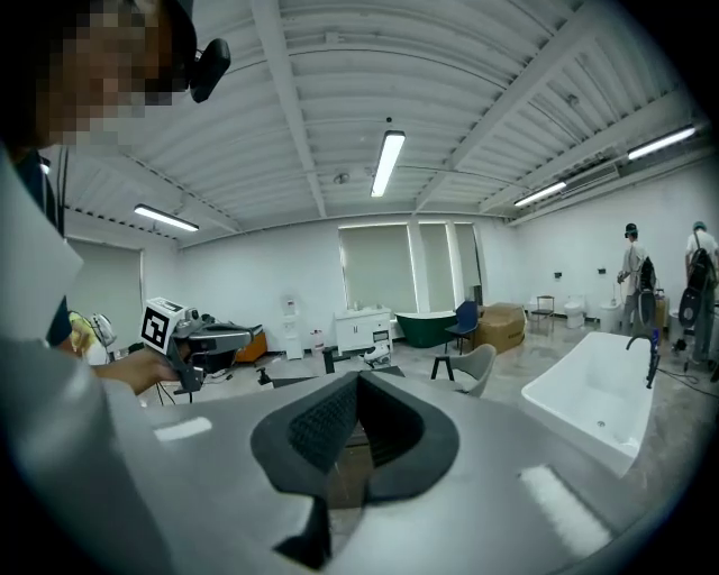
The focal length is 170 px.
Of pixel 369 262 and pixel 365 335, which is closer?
pixel 365 335

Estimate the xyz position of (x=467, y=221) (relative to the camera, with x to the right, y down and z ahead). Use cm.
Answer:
(283.4, -168.8, 382.0)

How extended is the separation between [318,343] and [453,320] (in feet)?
8.88

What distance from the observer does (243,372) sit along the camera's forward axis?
251.8 cm

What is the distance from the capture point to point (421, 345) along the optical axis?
3.01 metres

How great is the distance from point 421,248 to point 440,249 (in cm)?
58.6

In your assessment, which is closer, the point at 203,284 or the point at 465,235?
the point at 203,284

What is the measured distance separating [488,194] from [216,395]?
624.5cm

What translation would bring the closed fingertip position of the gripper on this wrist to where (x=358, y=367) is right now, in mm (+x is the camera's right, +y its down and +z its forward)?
(5, 1273, 2498)

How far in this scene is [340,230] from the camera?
3611mm

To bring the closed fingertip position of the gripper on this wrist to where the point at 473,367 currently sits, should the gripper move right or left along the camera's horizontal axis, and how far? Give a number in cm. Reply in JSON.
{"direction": "right", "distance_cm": 86.8}

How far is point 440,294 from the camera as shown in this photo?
384.9 cm

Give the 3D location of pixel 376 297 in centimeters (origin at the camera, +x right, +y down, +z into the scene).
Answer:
(39.1, 23.2, 368.2)

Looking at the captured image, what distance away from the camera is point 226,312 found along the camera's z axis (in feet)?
10.71

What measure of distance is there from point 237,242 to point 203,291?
1.46m

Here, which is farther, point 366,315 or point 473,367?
point 366,315

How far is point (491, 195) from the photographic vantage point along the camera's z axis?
3016 millimetres

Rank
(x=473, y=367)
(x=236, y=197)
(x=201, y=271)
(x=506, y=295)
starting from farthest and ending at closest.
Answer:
(x=506, y=295) > (x=201, y=271) > (x=236, y=197) > (x=473, y=367)

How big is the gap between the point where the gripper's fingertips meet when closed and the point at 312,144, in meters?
2.31

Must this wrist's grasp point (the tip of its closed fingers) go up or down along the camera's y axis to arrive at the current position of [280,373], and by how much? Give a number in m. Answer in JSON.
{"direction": "down", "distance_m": 1.417}

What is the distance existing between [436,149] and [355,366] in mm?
3459

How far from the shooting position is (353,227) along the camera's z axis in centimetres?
363.6

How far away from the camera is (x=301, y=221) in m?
3.26

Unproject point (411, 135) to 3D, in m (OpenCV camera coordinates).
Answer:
(0.617, -1.773, 1.548)

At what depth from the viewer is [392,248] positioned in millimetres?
3734

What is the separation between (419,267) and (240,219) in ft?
13.25

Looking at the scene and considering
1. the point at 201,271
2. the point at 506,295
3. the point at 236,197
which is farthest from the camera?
the point at 506,295
